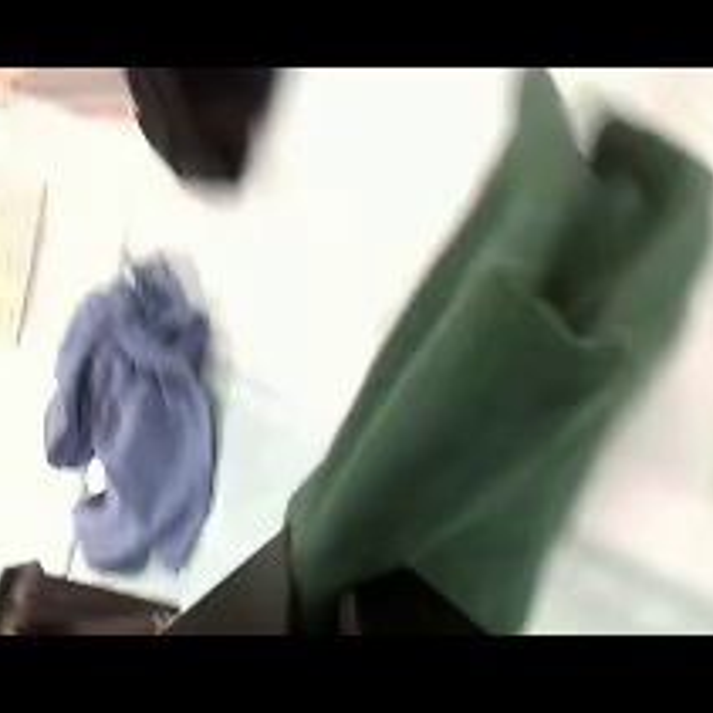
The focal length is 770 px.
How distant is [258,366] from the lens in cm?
63.3

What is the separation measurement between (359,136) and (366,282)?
103 millimetres

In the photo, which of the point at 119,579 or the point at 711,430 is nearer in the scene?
the point at 711,430

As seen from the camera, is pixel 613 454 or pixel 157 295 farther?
pixel 157 295

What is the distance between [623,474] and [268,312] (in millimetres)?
328

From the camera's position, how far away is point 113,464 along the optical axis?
27.94 inches

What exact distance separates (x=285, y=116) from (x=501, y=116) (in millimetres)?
222

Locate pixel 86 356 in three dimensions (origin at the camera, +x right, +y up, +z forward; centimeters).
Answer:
(-28.3, 0.0, 79.8)

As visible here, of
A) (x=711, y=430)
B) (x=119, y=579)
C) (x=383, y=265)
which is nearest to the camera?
(x=711, y=430)

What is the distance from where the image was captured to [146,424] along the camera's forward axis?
0.70 meters

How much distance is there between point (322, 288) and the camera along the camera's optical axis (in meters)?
0.58

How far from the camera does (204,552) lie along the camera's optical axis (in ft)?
2.20

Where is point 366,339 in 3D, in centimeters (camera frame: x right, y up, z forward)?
(0.7, 1.2, 53.7)

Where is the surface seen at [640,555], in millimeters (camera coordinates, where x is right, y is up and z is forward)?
(136, -96, 376)

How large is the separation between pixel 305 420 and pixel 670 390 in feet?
0.92

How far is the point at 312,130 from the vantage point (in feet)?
1.94

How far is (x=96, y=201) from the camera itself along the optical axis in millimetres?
893

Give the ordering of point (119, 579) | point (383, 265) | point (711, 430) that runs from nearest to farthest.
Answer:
point (711, 430), point (383, 265), point (119, 579)

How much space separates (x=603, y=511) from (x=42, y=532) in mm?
745

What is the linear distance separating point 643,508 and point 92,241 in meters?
0.71

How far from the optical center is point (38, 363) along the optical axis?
98.7 cm

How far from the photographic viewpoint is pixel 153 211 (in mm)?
787
